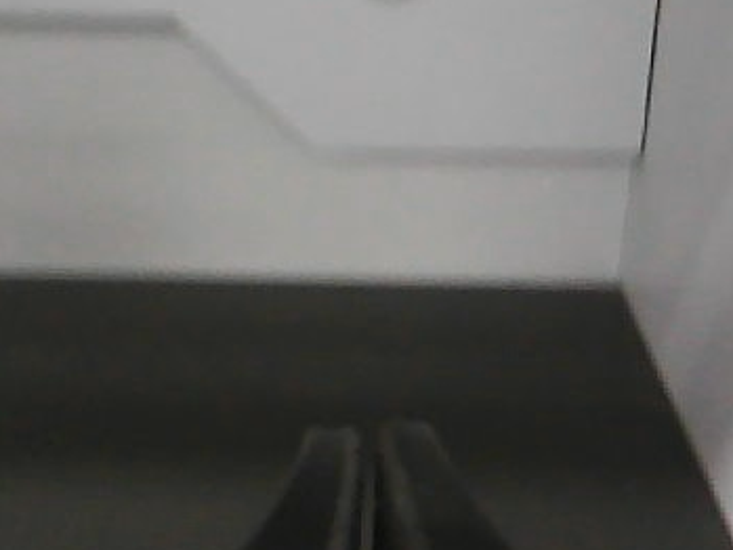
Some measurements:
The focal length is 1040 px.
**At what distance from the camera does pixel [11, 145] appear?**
Depth: 35.1 inches.

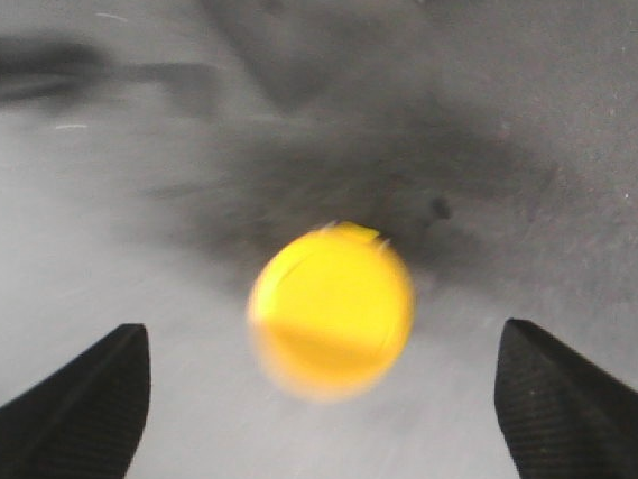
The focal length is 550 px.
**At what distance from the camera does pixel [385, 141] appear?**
Depth: 8.2 inches.

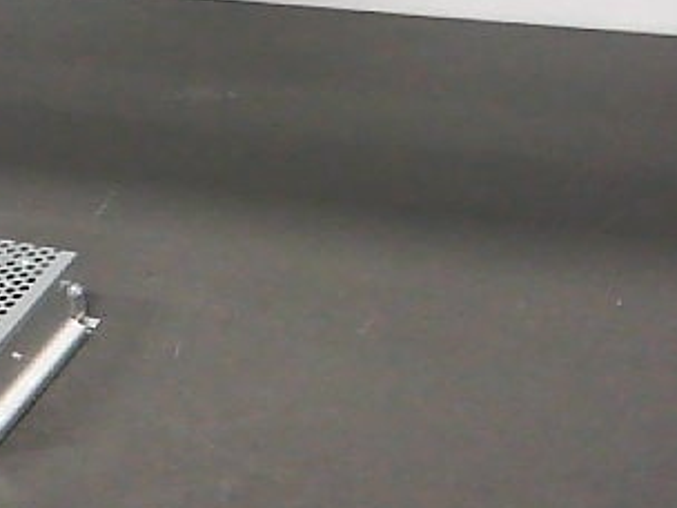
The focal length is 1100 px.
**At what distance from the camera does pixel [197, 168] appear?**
Depth: 26.2 inches.

